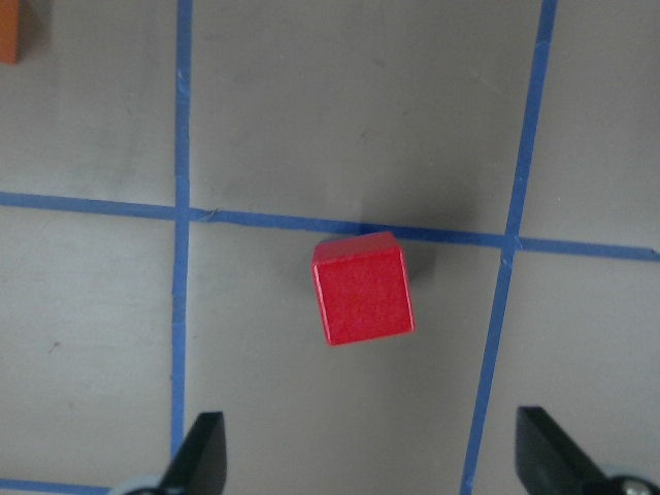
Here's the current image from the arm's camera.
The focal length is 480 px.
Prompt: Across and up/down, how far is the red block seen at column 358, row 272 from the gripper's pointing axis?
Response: 0.002 m to the right, 0.035 m up.

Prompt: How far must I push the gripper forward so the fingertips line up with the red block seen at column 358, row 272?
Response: 0.105 m.

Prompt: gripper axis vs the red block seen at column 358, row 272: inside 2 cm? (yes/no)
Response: No.

